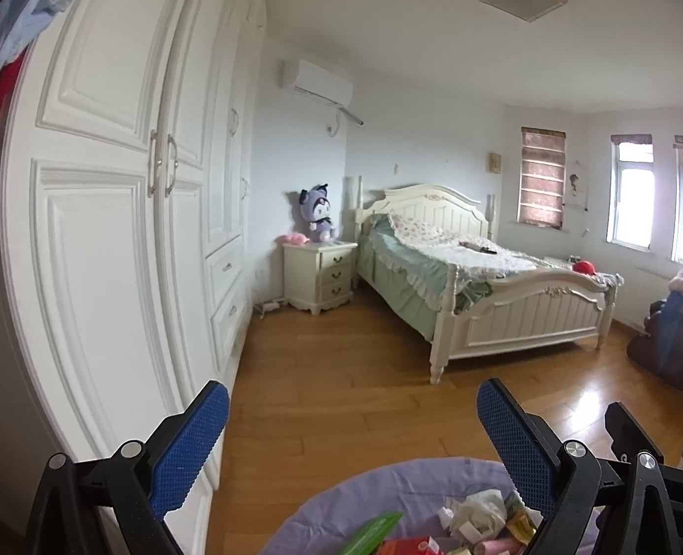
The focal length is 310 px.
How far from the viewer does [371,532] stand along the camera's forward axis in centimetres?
28.3

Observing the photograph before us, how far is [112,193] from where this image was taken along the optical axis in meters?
0.396

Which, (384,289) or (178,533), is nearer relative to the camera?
(178,533)

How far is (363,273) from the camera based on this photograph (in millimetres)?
3074

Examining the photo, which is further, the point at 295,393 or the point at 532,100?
the point at 532,100

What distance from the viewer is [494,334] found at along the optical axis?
5.443 ft

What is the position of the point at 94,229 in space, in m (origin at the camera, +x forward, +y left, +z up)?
(0.351, 0.377, 0.083)

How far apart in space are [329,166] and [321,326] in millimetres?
1671

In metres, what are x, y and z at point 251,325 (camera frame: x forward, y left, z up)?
(2.337, 0.712, -0.375)

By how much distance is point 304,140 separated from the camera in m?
2.732

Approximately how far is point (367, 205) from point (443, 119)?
1518mm

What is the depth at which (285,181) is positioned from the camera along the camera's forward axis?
2.677m

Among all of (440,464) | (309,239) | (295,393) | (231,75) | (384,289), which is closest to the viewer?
(440,464)

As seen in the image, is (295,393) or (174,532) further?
(295,393)

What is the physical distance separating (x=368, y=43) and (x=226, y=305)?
2.674 m

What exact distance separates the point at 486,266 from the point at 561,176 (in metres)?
2.745

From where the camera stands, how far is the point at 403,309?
211.8 cm

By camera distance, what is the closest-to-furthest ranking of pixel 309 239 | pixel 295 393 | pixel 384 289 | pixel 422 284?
pixel 295 393 → pixel 422 284 → pixel 384 289 → pixel 309 239

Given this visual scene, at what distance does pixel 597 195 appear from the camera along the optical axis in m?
2.713

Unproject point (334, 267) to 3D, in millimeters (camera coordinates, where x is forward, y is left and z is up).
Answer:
(2734, 62, 91)

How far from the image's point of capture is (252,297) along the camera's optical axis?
2.573 metres

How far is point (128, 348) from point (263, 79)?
2.602 meters

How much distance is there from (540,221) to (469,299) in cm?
281.1
